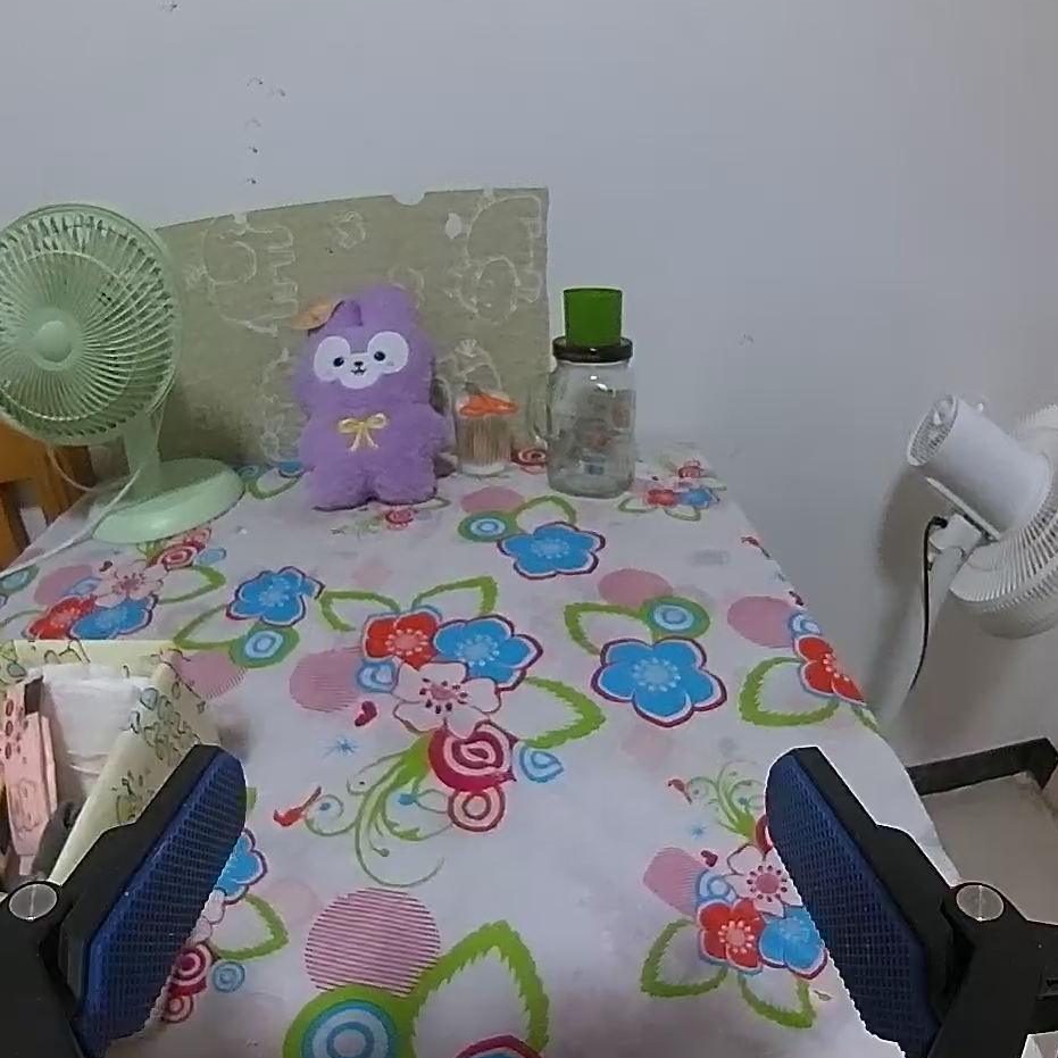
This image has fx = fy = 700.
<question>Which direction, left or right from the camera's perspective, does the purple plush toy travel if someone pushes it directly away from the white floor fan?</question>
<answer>Left.</answer>
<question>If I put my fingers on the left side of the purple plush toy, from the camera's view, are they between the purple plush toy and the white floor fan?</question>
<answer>No.</answer>
